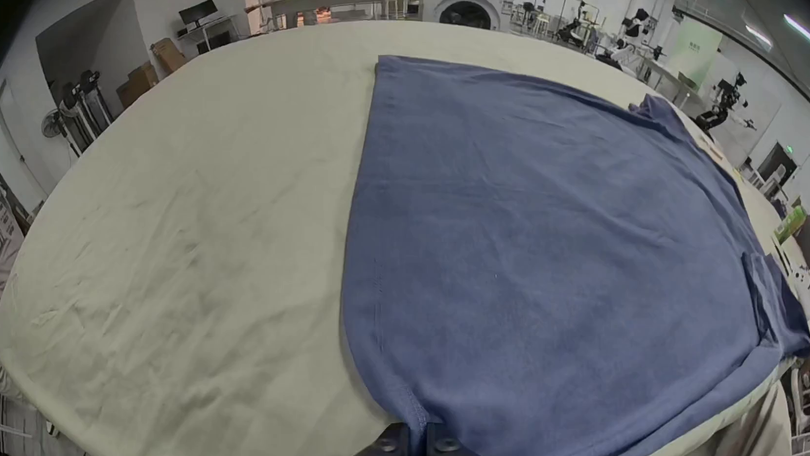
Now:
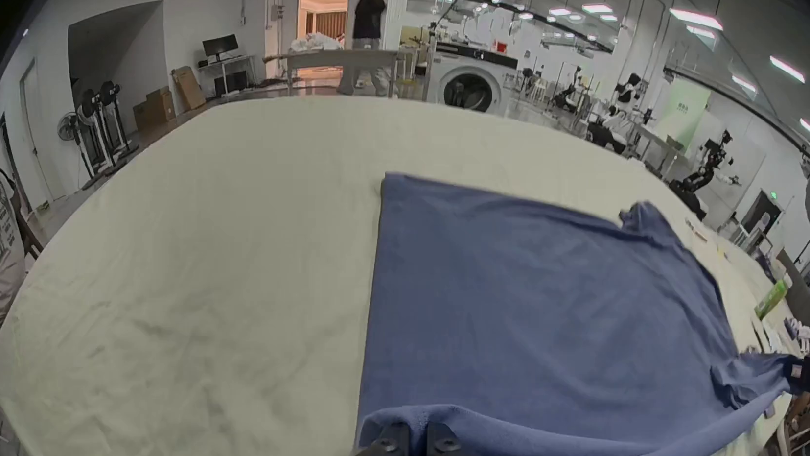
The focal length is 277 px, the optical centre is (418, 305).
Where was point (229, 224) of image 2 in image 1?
[221, 112]
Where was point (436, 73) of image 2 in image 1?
[430, 2]
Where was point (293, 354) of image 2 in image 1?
[279, 180]
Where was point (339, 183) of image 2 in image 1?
[332, 69]
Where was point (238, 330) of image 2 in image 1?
[223, 176]
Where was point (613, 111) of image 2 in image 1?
[622, 44]
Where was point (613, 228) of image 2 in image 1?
[623, 111]
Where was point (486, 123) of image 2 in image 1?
[485, 31]
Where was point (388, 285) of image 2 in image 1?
[384, 122]
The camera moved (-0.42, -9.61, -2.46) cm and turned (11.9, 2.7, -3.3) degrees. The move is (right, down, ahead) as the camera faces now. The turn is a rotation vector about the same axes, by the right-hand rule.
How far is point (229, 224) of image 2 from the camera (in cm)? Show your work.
Same point in image 1: (221, 112)
Lens distortion: too large to triangulate
Depth by eye ~ 28.3 cm
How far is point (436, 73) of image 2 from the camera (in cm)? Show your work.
Same point in image 1: (430, 2)
Lens distortion: too large to triangulate
Depth by eye ~ 142.4 cm
